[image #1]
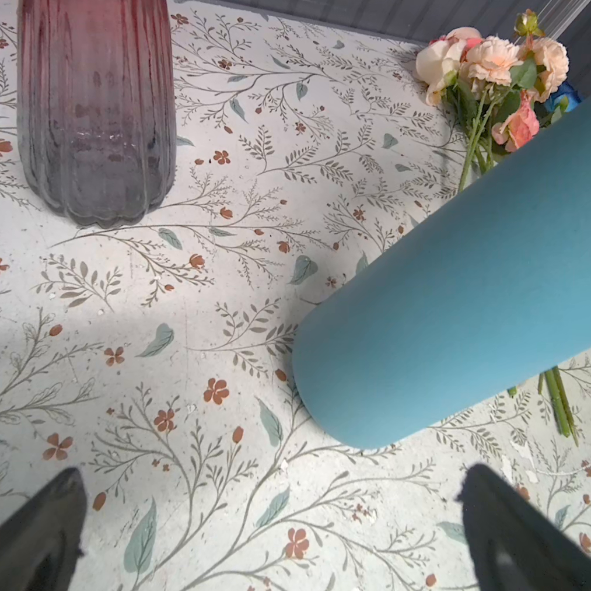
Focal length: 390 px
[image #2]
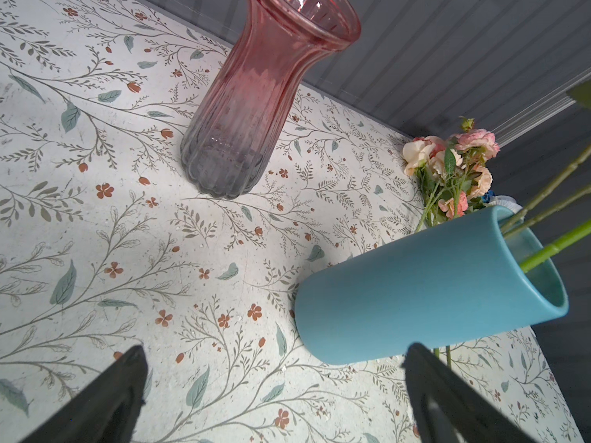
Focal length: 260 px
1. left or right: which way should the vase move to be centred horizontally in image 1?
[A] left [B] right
B
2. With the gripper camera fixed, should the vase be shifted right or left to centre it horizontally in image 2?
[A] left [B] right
A
